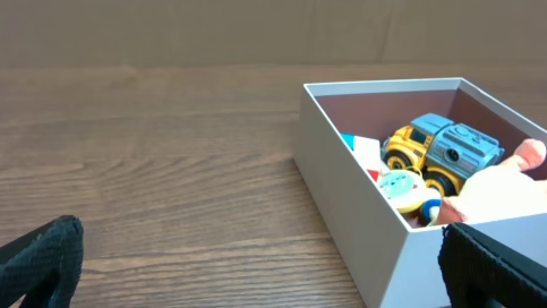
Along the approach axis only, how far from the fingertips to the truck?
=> about 222 mm
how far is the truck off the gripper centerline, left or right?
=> 164 mm to the right
